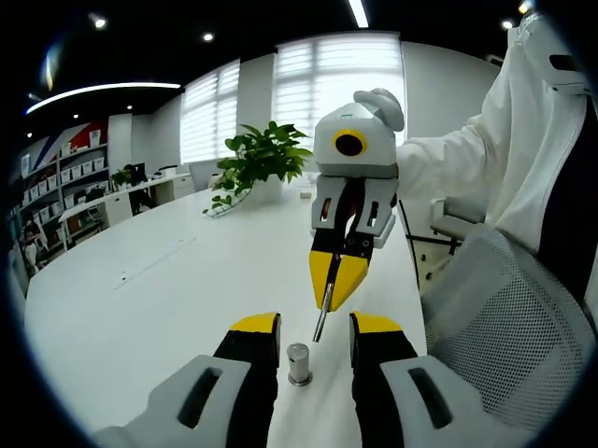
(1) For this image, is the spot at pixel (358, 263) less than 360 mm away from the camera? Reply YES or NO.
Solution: YES
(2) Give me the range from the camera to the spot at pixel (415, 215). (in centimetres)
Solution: 226.1 cm
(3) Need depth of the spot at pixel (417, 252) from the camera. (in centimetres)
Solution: 205.8 cm
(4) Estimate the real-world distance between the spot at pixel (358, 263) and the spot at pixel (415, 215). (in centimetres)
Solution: 246.4 cm
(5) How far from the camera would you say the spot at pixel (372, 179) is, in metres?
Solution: 0.182 m
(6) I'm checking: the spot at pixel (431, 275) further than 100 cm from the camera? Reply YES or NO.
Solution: YES
